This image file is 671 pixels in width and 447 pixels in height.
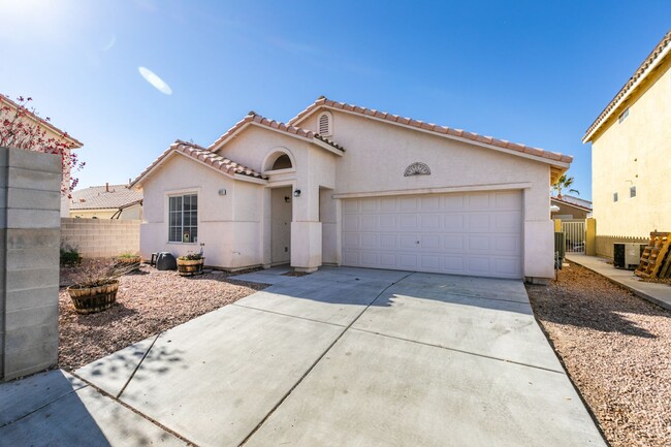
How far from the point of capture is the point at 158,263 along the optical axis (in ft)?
33.2

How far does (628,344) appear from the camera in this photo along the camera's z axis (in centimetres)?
414

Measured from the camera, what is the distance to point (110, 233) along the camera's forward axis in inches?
511

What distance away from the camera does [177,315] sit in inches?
207

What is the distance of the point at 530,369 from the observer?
3.43 m

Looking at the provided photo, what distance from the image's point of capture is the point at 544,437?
235cm

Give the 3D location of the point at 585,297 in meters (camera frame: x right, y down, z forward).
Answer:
(6.21, 1.84, 6.76)

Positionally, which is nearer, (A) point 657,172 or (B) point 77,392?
(B) point 77,392

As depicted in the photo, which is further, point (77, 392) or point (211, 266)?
point (211, 266)

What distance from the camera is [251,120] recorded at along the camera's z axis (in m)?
10.5

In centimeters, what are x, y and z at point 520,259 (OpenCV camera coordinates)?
(578, 113, 851)

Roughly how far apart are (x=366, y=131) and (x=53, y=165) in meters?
9.02

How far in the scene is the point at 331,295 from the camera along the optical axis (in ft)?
21.6

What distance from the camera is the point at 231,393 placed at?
2945 millimetres

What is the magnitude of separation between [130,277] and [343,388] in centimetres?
892

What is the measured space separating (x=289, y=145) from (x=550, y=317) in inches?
349

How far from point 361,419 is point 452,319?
3.19m

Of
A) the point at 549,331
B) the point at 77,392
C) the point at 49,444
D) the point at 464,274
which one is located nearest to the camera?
the point at 49,444

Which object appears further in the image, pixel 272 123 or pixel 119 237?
pixel 119 237

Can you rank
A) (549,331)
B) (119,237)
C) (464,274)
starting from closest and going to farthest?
(549,331)
(464,274)
(119,237)

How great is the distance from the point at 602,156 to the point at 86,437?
22.4 meters

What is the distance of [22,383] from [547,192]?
1130cm

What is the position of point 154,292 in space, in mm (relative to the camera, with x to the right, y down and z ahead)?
(-4562, 1742, 6863)
